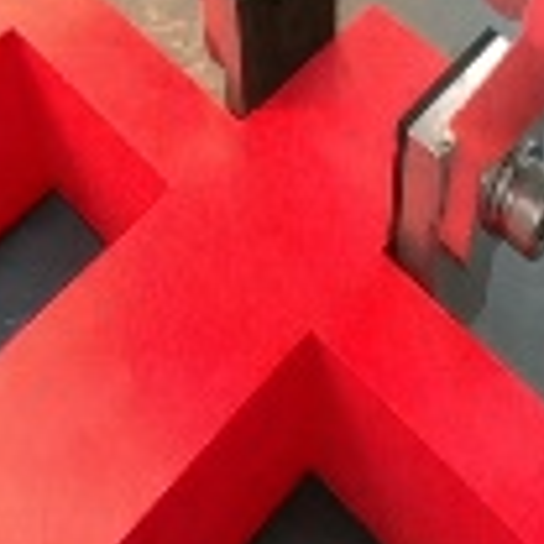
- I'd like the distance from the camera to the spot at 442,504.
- Roughly 12.1 cm.
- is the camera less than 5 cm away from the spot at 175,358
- No.
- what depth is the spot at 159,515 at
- Roughly 11.6 cm.
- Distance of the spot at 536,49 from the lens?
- Roughly 11.1 cm.
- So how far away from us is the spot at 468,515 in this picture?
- Roughly 11.6 cm.
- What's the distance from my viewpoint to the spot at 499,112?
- Roughly 11.6 cm.
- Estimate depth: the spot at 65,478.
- Roughly 11.6 cm.
